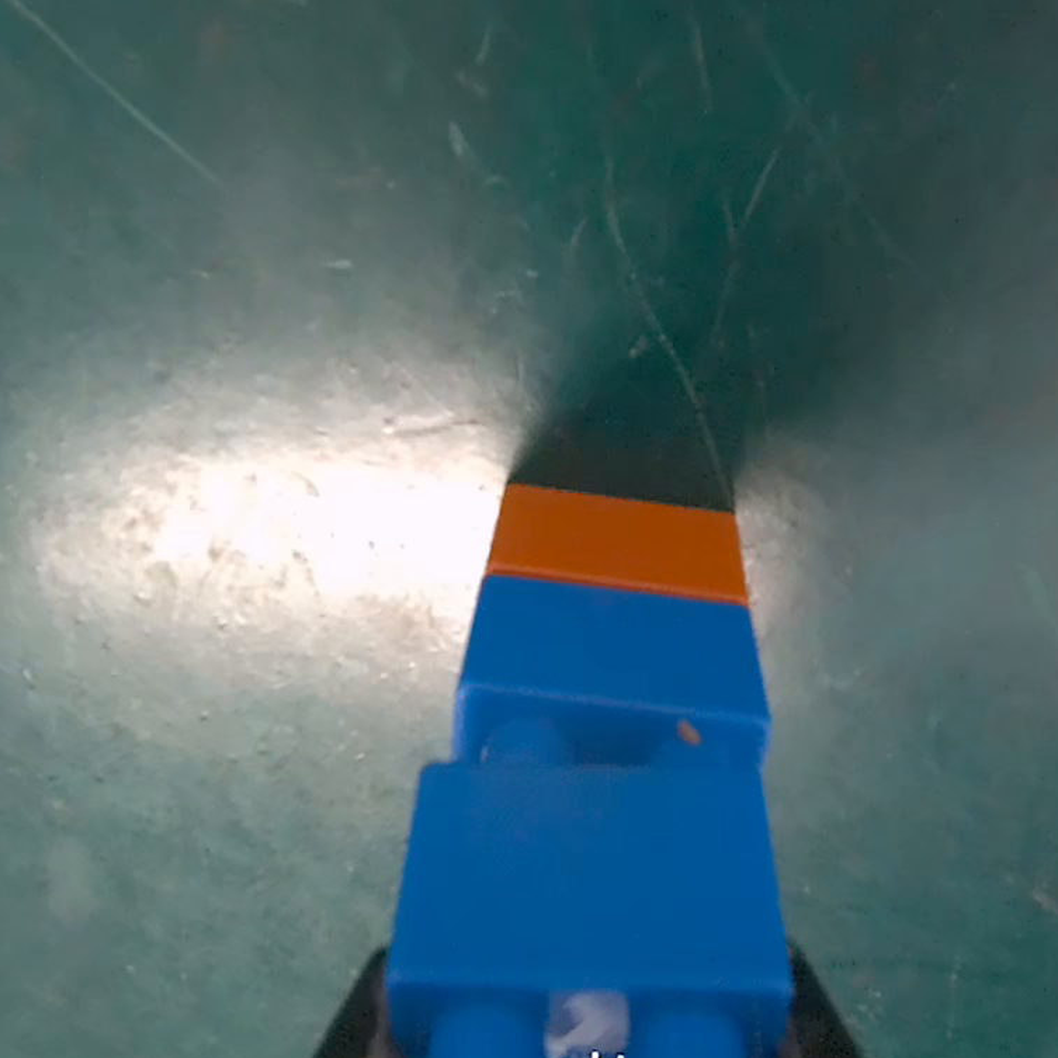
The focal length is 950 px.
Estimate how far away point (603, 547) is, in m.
0.114
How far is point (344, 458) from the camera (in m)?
0.129
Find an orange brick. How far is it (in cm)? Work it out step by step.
Position in the image: (571, 537)
Endpoints: (496, 527), (740, 557)
Apparent span = sqrt((740 - 496)^2 + (557 - 527)^2) = 246 px
Actual span ≈ 3.0 cm
Distance = focal length * actual span / apparent span = 950 * 3.0 / 246 = 11.6 cm
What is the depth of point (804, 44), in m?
0.105
